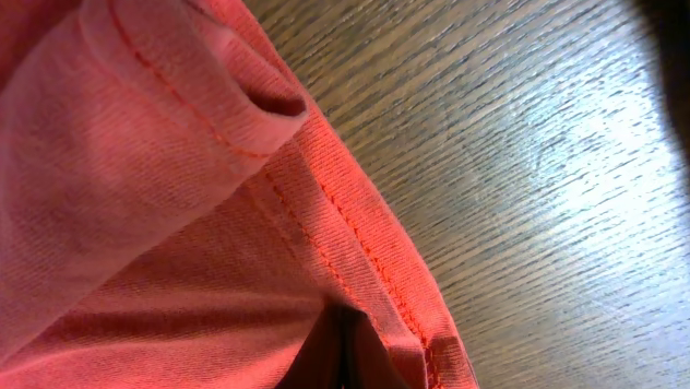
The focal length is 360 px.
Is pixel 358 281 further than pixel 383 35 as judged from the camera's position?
Yes

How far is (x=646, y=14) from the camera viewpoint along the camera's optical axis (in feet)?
0.205

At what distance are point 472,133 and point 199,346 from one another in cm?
8.9

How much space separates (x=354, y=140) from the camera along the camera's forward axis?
74 millimetres

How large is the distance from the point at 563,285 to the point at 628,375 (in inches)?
1.83

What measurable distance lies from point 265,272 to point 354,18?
0.195ft

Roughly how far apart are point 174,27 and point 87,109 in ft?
0.079

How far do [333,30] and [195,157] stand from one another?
0.036 m

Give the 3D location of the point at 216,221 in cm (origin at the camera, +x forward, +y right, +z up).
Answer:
(8.1, -3.0, -0.6)

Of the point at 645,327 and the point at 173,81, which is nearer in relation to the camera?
the point at 173,81

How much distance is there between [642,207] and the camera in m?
0.081

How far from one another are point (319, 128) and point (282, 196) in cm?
1.7

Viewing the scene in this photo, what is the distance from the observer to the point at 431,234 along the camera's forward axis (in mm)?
84

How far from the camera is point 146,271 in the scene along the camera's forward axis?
0.286ft

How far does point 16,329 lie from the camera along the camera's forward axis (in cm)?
8.8

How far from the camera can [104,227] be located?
0.076 meters

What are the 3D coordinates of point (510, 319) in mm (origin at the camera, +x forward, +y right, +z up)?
(97, 46, -34)

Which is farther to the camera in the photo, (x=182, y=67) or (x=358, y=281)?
(x=358, y=281)

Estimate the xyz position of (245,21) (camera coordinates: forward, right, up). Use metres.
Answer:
(0.063, -0.018, 0.031)

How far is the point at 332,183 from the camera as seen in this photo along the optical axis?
3.08 inches

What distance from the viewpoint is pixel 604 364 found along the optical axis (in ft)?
0.348
